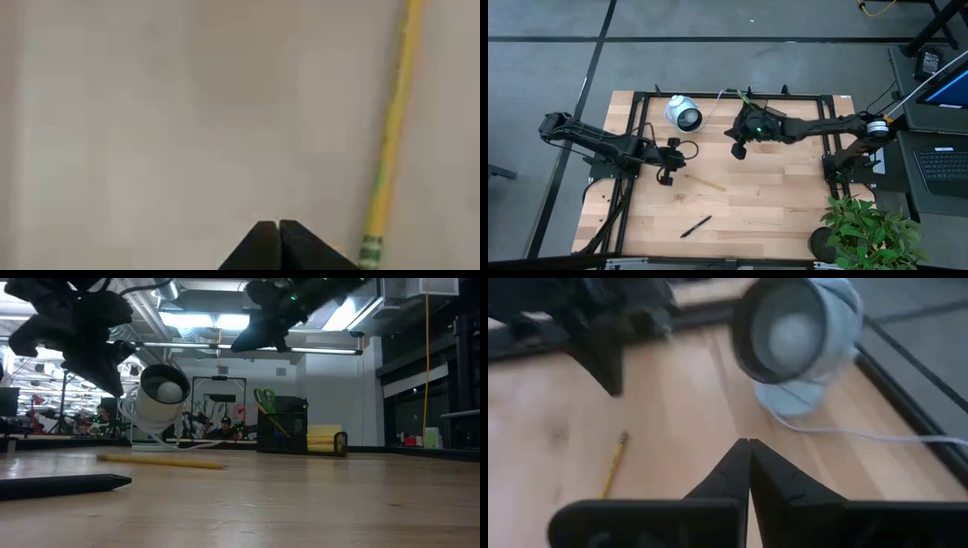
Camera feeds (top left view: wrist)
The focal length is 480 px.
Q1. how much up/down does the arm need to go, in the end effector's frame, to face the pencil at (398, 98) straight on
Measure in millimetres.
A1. up: 11

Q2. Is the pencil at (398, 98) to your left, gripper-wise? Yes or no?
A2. No

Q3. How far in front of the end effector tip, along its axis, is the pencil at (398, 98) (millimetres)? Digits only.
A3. 105

